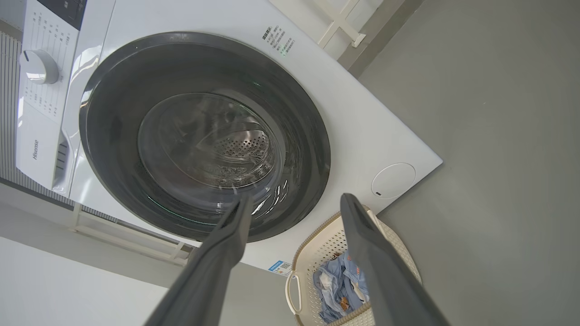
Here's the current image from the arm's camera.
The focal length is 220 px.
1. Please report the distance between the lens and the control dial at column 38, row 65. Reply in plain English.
From the viewpoint of this photo, the control dial at column 38, row 65 is 33.2 cm away.
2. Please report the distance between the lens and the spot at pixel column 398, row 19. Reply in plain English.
From the viewpoint of this photo, the spot at pixel column 398, row 19 is 101.6 cm away.
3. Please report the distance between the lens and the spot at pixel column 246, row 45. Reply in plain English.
From the viewpoint of this photo, the spot at pixel column 246, row 45 is 34.1 cm away.
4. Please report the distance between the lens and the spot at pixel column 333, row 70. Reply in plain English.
From the viewpoint of this photo, the spot at pixel column 333, row 70 is 38.9 cm away.
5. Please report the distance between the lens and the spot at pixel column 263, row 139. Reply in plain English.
From the viewpoint of this photo, the spot at pixel column 263, row 139 is 49.3 cm away.
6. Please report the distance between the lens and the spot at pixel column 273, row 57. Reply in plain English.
From the viewpoint of this photo, the spot at pixel column 273, row 57 is 36.9 cm away.
